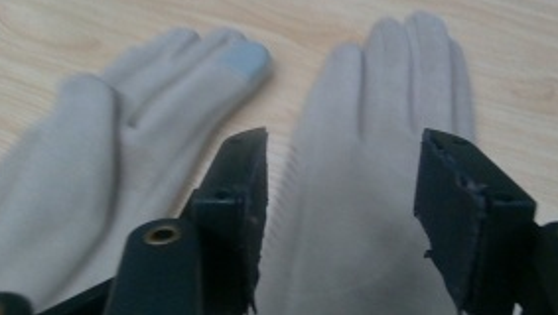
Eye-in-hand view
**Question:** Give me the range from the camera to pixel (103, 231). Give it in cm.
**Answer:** approx. 16.7 cm

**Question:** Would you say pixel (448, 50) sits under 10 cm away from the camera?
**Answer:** no

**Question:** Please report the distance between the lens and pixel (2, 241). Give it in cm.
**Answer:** approx. 16.3 cm

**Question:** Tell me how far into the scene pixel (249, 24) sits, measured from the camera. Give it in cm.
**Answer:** approx. 24.9 cm

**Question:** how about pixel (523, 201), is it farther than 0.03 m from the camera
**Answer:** yes

